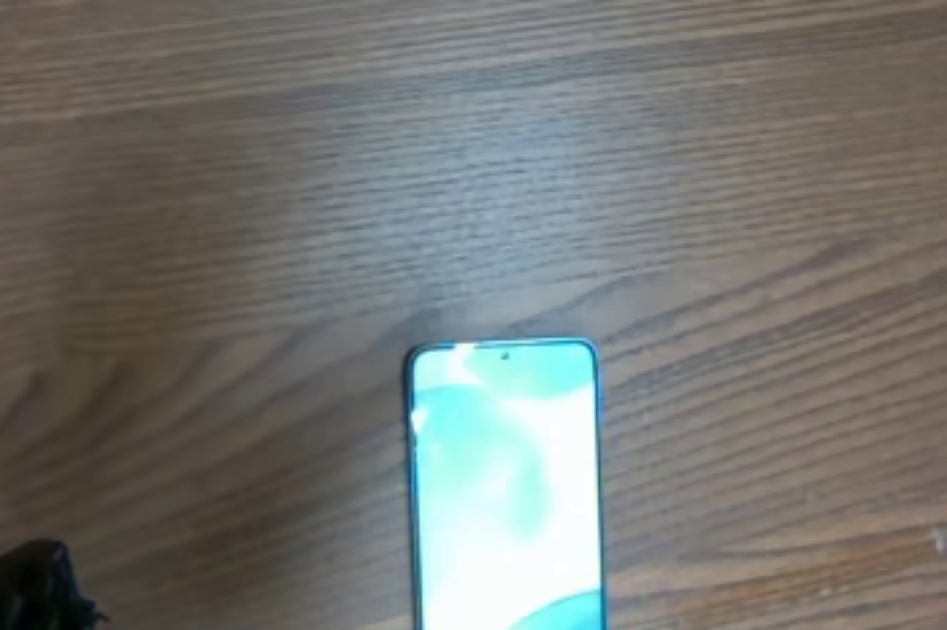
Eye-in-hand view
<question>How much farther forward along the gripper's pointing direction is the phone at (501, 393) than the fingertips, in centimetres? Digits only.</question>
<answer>21.7</answer>
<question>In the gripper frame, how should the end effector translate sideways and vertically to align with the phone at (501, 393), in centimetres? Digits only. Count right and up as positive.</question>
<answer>[-0.2, -11.7]</answer>
